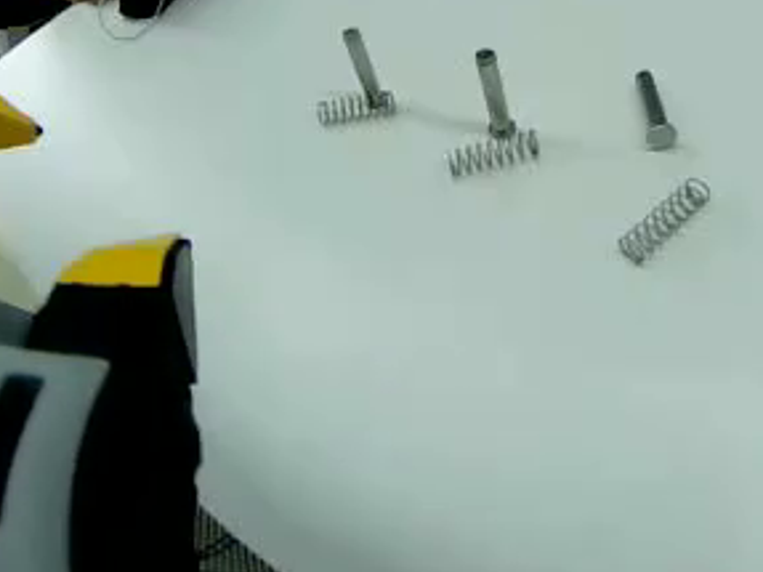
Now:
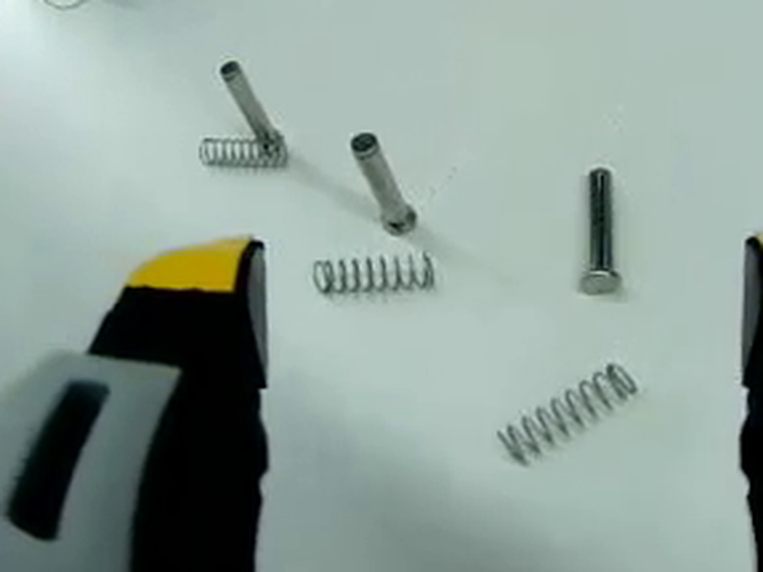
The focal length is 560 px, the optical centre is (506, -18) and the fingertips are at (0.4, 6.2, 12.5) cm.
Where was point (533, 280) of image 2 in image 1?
[608, 148]
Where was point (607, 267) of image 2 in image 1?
[665, 124]
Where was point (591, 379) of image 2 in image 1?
[676, 191]
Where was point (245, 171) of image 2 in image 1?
[359, 123]
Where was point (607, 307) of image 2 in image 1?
[669, 156]
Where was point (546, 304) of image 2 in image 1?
[622, 160]
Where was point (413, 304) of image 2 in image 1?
[524, 174]
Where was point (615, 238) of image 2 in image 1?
[663, 113]
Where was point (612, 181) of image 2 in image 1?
[654, 78]
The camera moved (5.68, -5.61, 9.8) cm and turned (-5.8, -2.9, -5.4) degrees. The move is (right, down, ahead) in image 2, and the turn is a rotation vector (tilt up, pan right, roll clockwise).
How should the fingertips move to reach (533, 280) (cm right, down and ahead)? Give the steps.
Same point in image 1: (608, 148)
Lens distortion: too large to triangulate
Estimated depth ≈ 21.0 cm
Right of the camera ≈ 1.1 cm
Down from the camera ≈ 12.4 cm
From the fingertips = (right, down, depth) - fingertips = (1.1, 12.4, 21.0) - (0.4, 6.2, 12.5) = (0.7, 6.2, 8.5) cm
Is that point where the fingertips would close? no
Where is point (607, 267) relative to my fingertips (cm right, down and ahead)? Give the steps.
Same point in image 1: (665, 124)
Lens distortion: too large to triangulate
Estimated depth ≈ 19.9 cm
Right of the camera ≈ 4.0 cm
Down from the camera ≈ 11.3 cm
From the fingertips = (right, down, depth) - fingertips = (4.0, 11.3, 19.9) - (0.4, 6.2, 12.5) = (3.6, 5.1, 7.4) cm
Is that point where the fingertips would close? no
